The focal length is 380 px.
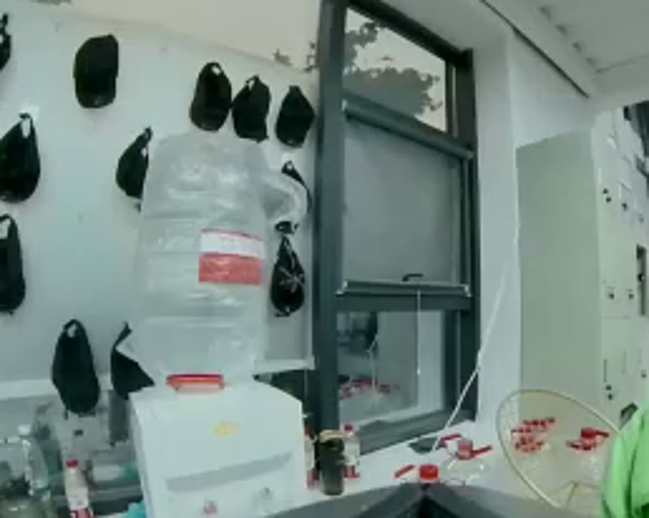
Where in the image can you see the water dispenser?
(212, 456)

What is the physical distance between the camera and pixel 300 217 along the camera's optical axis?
2.705 ft

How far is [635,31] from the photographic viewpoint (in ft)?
6.243

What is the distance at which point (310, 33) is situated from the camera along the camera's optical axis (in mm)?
1629

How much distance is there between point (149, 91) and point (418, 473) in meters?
1.546

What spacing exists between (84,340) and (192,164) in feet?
2.348

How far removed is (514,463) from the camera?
44.54 inches

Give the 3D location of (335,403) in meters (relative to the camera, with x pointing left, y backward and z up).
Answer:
(-0.029, -1.395, -0.551)

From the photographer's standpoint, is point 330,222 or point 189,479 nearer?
point 189,479

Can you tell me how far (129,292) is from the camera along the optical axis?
117.1 cm

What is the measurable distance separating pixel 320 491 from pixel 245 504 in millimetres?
653

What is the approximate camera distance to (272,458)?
0.669 meters

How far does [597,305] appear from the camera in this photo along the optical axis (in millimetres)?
1313

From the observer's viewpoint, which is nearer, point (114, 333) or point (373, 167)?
point (114, 333)

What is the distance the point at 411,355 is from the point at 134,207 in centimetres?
134.9

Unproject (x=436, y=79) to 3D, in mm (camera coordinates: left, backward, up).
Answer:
(-617, -2085, 1080)

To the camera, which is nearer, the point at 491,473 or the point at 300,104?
the point at 491,473

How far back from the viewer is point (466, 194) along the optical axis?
1962 mm
